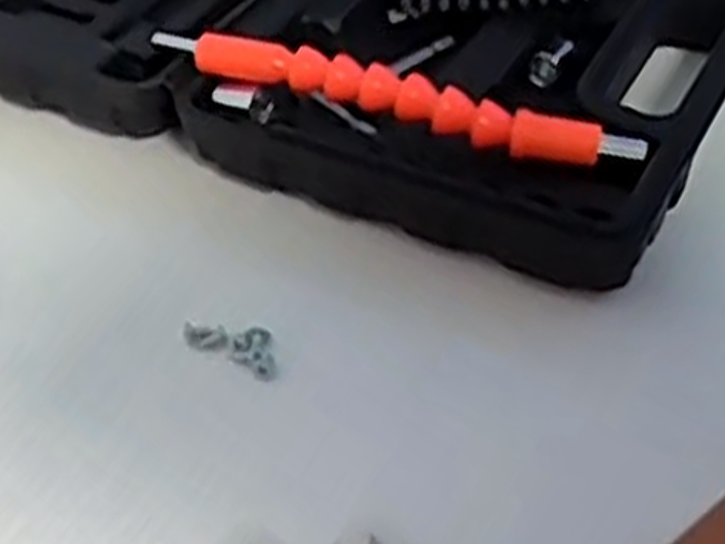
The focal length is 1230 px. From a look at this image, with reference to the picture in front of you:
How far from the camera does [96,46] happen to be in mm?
448

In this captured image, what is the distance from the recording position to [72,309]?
39.0 cm

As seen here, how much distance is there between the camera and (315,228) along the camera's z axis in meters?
0.418

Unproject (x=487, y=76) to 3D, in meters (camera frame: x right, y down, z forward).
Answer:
(0.049, -0.076, 0.481)

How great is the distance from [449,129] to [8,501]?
0.589 ft

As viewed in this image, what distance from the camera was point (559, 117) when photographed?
1.330 ft

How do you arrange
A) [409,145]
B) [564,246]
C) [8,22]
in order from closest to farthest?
1. [564,246]
2. [409,145]
3. [8,22]

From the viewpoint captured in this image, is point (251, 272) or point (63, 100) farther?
point (63, 100)

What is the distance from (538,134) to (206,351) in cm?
12.6

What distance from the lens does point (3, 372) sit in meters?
0.371

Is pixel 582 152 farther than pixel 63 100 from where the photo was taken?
No

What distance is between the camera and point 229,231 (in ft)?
1.361

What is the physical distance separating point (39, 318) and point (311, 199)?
9.9 centimetres

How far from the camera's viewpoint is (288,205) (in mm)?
421

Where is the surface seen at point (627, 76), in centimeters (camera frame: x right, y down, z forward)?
(10.9, -8.1, 51.4)

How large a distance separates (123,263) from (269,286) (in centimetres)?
5.1

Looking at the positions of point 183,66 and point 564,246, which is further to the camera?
point 183,66

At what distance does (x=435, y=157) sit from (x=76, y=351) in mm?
133

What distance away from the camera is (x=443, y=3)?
47.2 centimetres

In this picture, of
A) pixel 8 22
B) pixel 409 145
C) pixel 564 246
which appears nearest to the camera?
pixel 564 246

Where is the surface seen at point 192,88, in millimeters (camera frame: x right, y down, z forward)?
(-59, -64, 424)

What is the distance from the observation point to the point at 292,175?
1.352 ft

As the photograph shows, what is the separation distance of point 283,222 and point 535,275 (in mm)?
88
